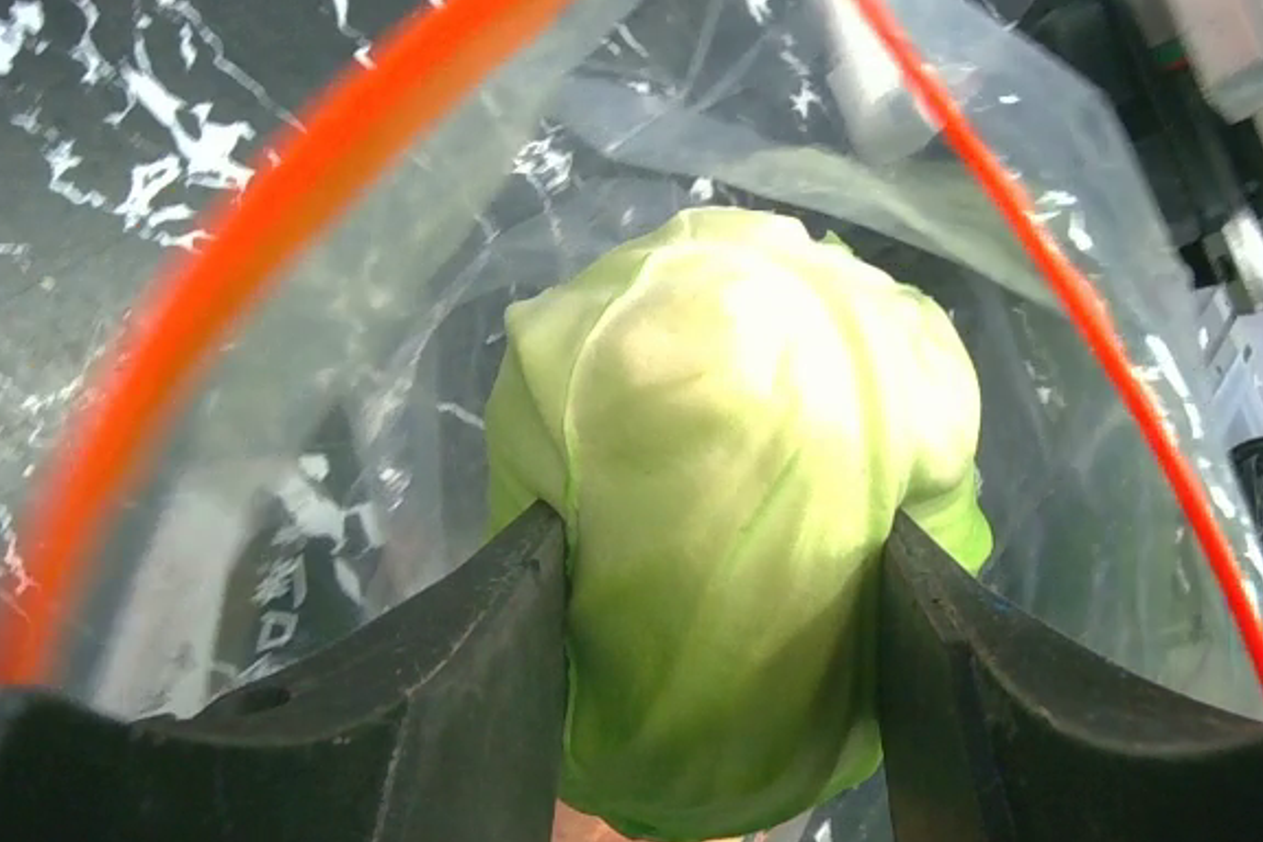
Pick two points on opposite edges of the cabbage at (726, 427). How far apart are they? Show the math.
Physical span ≈ 8.4 cm
Edge pixels: (673, 222), (824, 796)
Span in the image = √((824 - 673)² + (796 - 222)²) = 594 px
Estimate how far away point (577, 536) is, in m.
0.125
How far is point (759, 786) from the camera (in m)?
0.127
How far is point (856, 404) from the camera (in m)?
0.124
